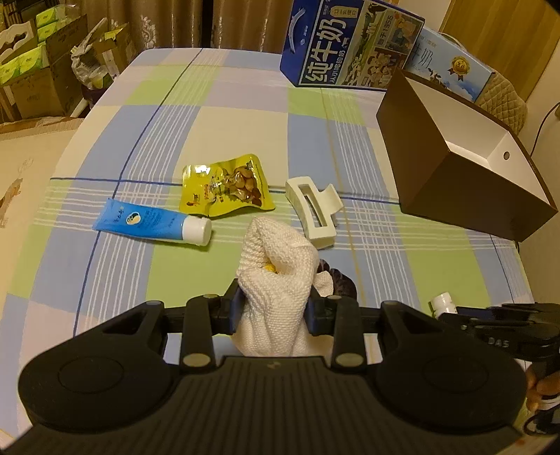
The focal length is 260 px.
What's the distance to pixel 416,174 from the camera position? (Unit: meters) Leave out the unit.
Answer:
0.307
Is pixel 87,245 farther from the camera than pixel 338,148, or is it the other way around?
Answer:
pixel 338,148
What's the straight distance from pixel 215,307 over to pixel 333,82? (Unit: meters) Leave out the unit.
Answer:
0.522
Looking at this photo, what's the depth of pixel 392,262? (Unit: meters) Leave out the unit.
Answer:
0.291
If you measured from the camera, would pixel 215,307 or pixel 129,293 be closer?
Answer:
pixel 215,307
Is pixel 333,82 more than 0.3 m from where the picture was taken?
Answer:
Yep.
